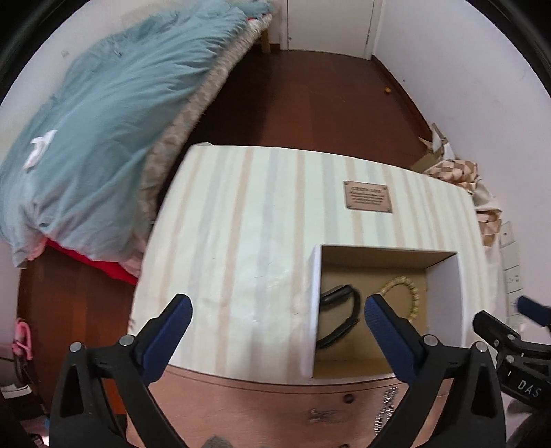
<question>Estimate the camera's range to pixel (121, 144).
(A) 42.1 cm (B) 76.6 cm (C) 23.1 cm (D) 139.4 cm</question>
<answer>C</answer>
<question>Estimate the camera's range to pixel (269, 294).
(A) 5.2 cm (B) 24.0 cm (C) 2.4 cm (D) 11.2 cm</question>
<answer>B</answer>
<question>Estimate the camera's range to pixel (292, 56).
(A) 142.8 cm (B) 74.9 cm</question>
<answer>A</answer>
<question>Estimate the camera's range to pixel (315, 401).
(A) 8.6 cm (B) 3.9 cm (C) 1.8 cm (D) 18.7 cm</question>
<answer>D</answer>
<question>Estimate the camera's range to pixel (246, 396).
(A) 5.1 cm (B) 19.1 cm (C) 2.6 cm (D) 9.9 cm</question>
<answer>B</answer>
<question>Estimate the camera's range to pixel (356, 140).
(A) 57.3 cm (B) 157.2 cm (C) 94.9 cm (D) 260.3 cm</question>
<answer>C</answer>
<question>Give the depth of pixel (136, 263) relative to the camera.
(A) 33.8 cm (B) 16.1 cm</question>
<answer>A</answer>
